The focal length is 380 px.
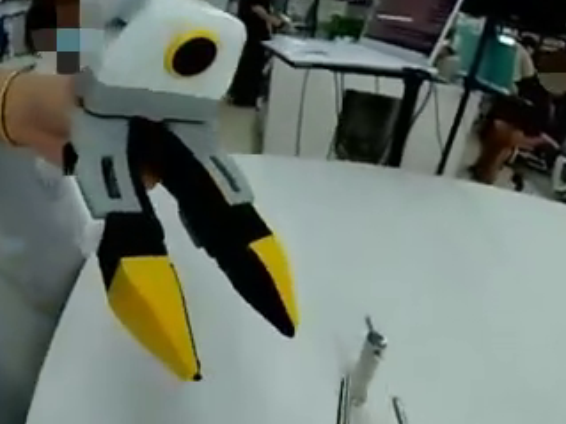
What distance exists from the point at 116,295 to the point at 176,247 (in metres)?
0.251

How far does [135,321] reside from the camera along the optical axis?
0.123 m

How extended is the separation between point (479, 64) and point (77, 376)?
1917mm

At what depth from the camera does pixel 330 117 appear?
6.843 ft

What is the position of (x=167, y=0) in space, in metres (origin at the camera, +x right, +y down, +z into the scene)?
(-0.052, -0.097, 0.144)

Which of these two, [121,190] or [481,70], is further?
[481,70]

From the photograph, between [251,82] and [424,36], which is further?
[251,82]

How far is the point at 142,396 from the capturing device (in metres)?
0.221

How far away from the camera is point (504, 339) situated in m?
0.300

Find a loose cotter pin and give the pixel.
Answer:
(343, 421)

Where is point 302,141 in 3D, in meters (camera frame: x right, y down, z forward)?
(0.106, -0.414, 2.157)

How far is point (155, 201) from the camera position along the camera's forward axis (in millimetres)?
448

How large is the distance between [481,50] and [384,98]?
0.783m

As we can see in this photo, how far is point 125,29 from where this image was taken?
140 mm

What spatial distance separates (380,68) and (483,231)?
0.308 m

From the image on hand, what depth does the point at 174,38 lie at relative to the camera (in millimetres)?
153

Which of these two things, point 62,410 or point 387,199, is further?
point 387,199

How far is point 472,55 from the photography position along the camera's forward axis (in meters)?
1.586
